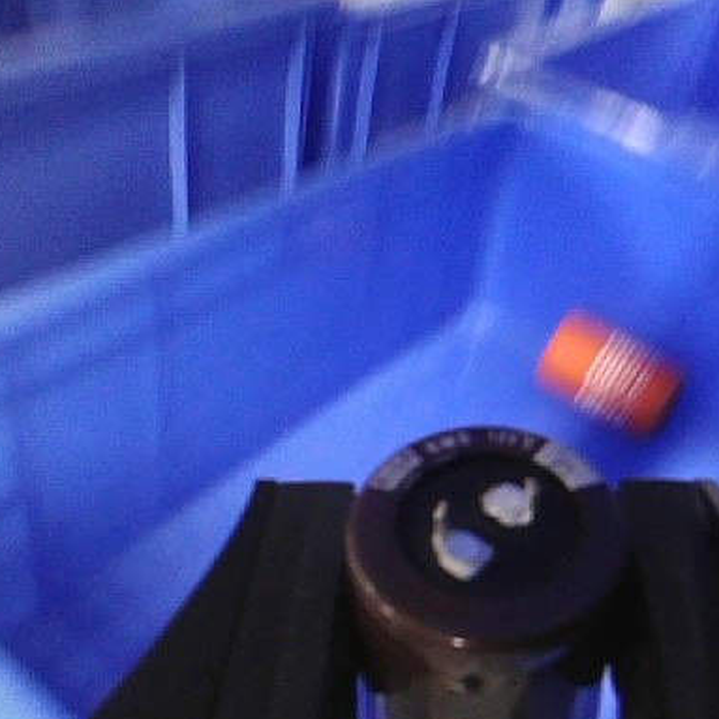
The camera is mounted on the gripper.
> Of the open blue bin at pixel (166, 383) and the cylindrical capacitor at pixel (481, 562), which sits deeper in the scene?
the open blue bin
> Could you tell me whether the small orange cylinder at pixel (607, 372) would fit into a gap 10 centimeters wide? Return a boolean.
true
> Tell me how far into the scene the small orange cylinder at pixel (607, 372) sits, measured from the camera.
53.5 centimeters
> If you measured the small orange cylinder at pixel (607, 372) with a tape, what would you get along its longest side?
8.1 centimeters
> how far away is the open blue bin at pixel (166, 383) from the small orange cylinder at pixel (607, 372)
24.6 centimeters
